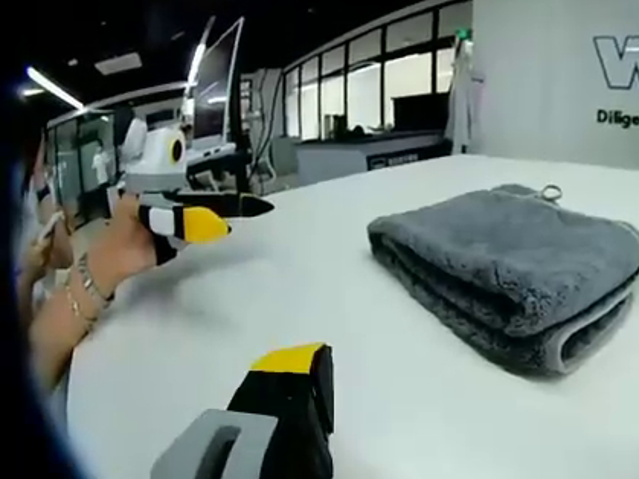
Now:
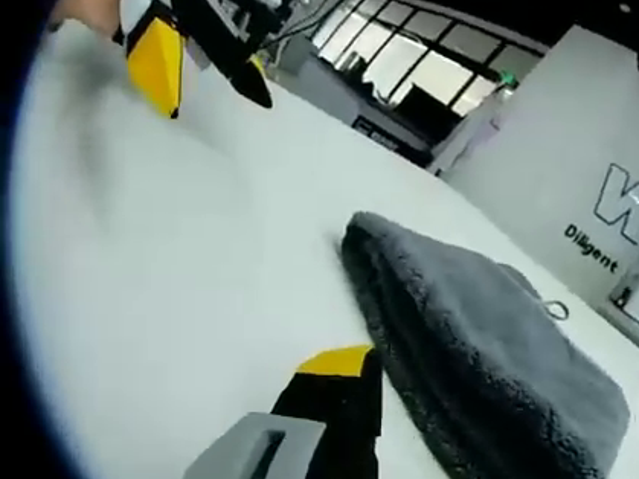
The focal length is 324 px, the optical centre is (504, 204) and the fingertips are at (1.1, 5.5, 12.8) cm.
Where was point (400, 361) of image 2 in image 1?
[431, 297]
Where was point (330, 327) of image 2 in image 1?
[380, 305]
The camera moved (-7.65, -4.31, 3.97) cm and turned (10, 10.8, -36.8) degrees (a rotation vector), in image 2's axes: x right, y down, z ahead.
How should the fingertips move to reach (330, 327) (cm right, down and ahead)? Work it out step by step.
Match in image 1: (380, 305)
Lens distortion: too large to triangulate
Estimated depth ≈ 19.4 cm
Right of the camera ≈ -12.4 cm
Down from the camera ≈ 8.7 cm
Offset = (right, down, depth) - fingertips = (-12.4, 8.7, 19.4) - (1.1, 5.5, 12.8) = (-13.5, 3.2, 6.6) cm
Between the fingers? no
